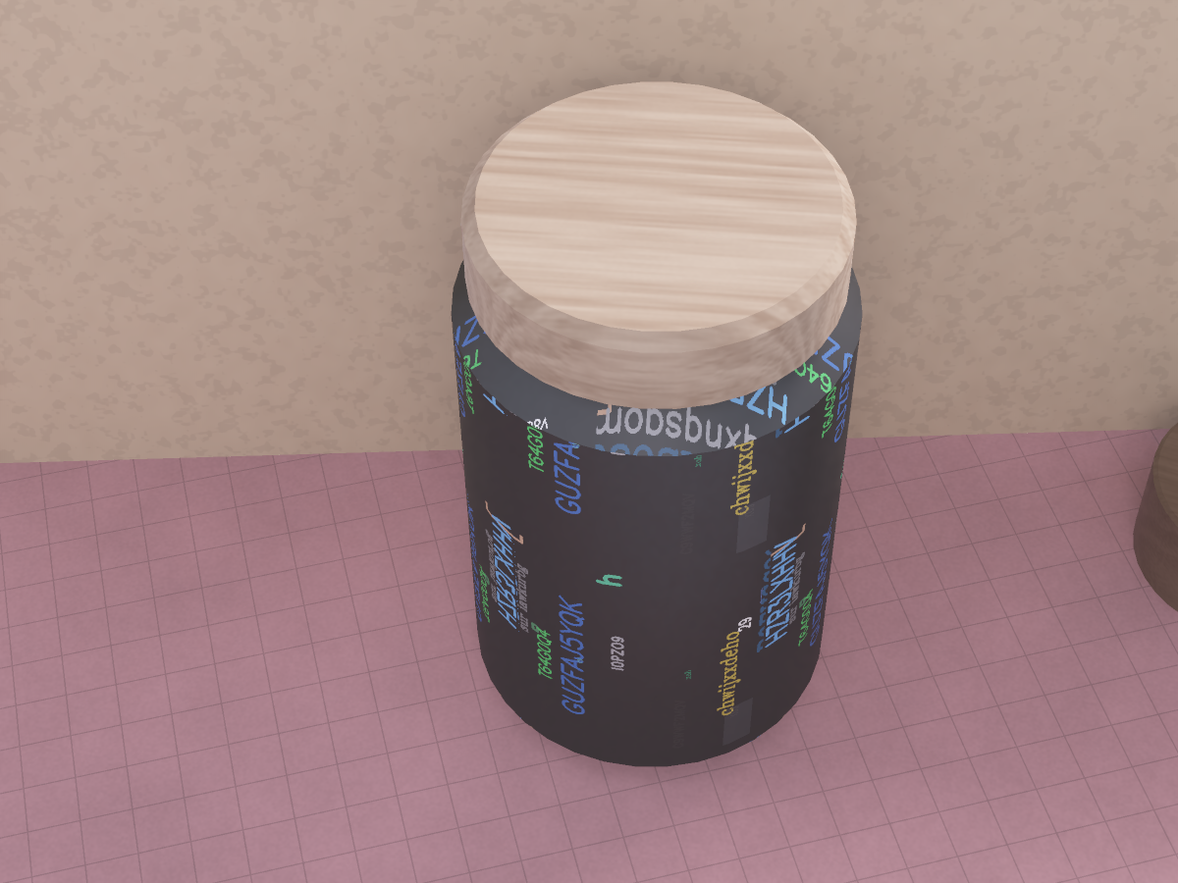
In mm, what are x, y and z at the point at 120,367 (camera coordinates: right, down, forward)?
(-85, -13, 383)

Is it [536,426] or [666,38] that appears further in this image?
[666,38]

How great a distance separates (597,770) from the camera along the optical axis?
356 millimetres

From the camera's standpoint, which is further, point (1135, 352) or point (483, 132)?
point (1135, 352)

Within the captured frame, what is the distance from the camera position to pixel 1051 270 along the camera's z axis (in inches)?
14.63

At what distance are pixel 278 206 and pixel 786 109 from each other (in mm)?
86

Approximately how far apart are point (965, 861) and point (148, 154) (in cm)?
17.6

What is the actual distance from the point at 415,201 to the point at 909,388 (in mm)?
102

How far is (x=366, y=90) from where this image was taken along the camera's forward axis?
13.25 inches

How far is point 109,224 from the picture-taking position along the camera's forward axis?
1.170ft

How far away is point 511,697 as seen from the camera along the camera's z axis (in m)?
0.354

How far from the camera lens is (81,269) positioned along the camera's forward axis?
364 mm

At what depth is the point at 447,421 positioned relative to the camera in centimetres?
39.7

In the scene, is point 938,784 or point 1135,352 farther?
point 1135,352

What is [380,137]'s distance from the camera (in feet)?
1.129

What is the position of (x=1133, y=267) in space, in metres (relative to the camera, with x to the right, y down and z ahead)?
(0.096, -0.031, 0.372)

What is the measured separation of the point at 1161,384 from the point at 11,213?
8.26 inches
